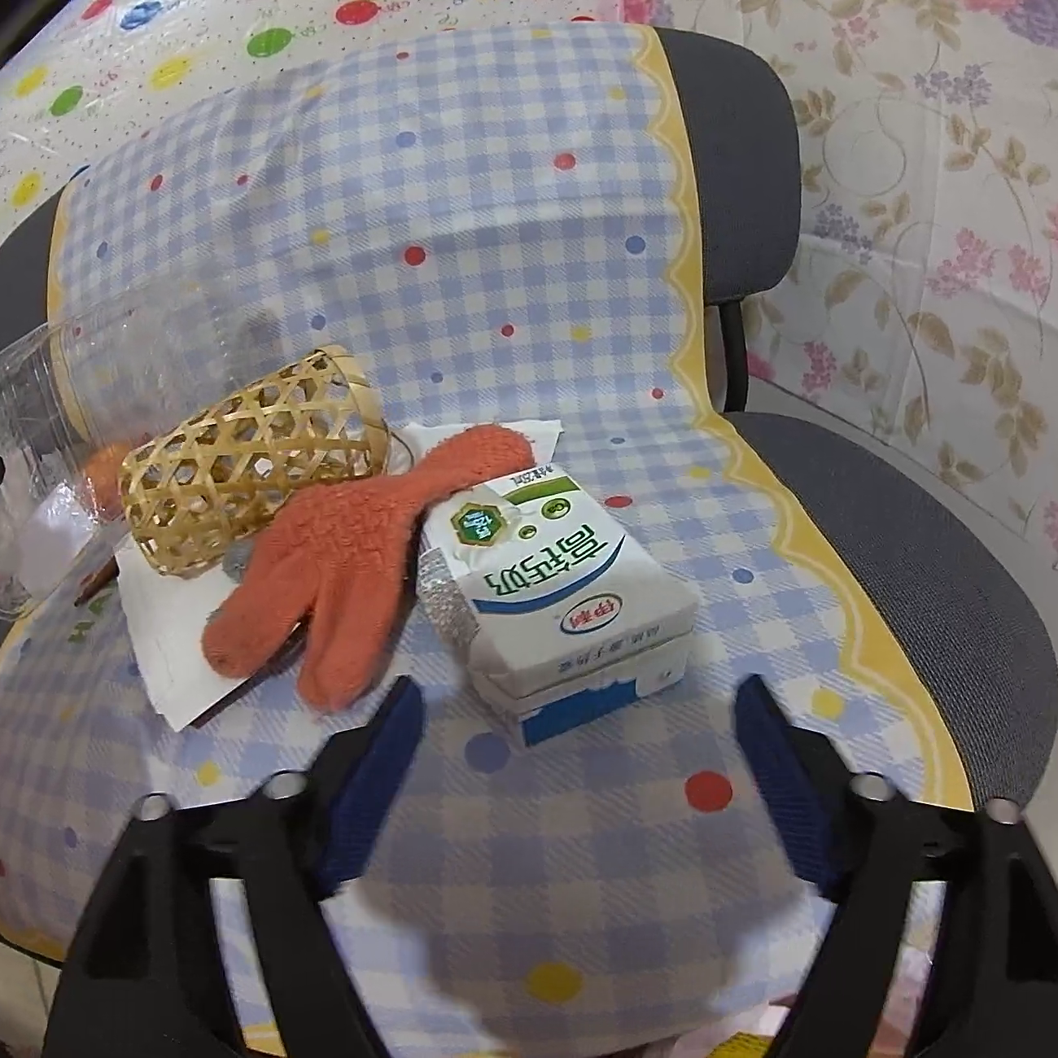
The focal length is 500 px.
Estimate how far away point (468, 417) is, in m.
0.375
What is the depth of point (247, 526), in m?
0.199
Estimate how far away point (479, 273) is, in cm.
31.6
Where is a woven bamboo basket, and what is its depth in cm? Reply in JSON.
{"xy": [215, 479], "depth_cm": 18.3}
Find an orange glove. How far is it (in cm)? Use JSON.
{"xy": [333, 556], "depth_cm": 18.5}
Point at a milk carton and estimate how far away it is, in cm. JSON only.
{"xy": [563, 618], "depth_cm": 15.4}
